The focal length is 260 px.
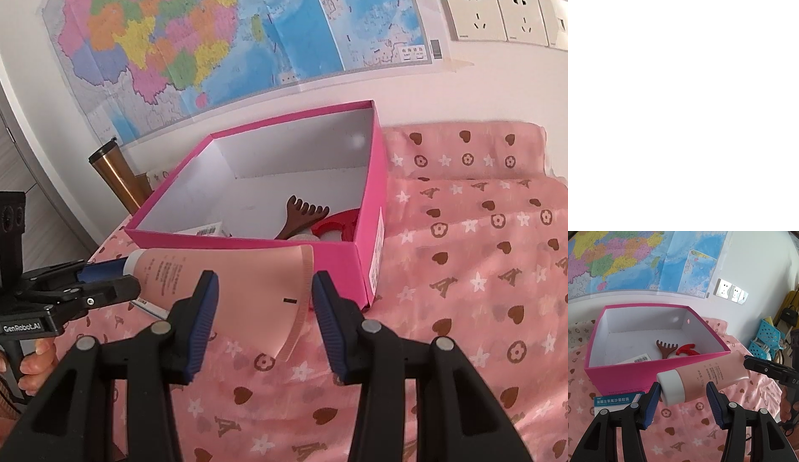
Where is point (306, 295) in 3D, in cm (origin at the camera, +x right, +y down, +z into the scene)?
(1.1, 3.1, 12.1)

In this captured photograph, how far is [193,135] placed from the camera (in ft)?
1.661

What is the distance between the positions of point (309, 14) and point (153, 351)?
400 millimetres

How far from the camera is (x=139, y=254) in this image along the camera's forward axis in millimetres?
192

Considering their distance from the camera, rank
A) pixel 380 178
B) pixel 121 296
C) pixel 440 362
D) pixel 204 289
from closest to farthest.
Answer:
pixel 440 362
pixel 204 289
pixel 121 296
pixel 380 178

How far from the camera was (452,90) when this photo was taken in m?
0.272

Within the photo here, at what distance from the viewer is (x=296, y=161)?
419mm

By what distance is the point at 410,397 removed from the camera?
0.503 ft

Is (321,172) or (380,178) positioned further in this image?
(321,172)

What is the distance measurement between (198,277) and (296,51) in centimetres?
34.4

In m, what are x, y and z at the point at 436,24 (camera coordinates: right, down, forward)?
(0.210, -0.261, 0.214)

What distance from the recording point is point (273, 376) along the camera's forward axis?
0.210 meters

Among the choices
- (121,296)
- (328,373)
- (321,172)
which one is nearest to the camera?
(121,296)

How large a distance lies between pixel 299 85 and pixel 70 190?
1.412 meters

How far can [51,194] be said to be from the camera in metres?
0.997

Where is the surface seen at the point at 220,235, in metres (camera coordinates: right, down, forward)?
(-0.073, 0.005, 0.293)

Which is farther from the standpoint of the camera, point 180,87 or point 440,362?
point 180,87

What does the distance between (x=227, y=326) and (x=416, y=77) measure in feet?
1.230

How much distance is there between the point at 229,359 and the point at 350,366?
0.668ft

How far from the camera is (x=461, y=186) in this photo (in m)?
0.286

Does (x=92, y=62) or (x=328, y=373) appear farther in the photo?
(x=92, y=62)

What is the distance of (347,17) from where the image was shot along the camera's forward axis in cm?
25.6

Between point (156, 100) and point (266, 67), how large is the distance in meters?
0.278
